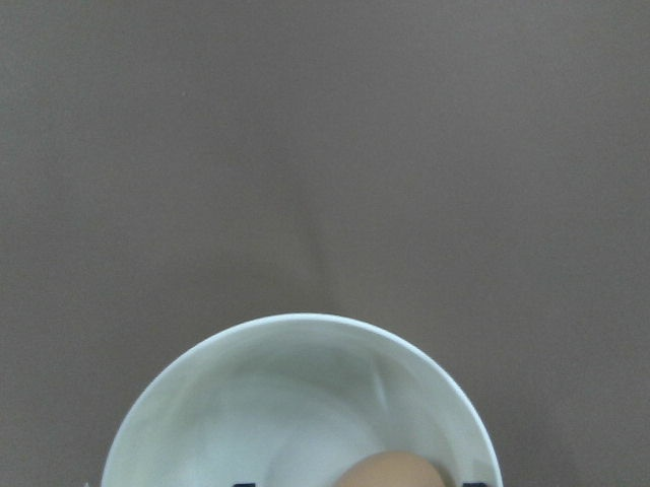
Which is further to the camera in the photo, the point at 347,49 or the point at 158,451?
the point at 347,49

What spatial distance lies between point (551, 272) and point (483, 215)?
1.42 inches

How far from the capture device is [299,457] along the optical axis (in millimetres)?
183

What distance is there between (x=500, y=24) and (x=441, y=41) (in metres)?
0.03

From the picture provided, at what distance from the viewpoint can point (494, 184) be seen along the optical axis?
19.6 centimetres

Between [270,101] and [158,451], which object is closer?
[158,451]

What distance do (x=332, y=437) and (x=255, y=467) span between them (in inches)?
1.25

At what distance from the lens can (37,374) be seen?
194 mm

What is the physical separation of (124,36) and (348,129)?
0.10 m

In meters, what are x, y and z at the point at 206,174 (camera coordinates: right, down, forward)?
(-0.050, -0.030, 0.198)

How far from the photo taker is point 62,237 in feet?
0.65

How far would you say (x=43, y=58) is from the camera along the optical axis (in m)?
0.20

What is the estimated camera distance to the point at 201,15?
0.662 feet

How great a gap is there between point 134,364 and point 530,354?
16.1 cm

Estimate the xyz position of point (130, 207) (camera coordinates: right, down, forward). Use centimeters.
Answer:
(-8.1, -1.6, 19.7)

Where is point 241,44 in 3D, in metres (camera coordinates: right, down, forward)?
(-0.036, -0.086, 0.201)

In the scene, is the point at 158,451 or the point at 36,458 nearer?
the point at 158,451

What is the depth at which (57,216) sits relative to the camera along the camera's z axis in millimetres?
198

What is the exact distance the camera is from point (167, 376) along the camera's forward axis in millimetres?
162

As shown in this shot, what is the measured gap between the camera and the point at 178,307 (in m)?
0.20

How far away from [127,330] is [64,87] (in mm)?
107
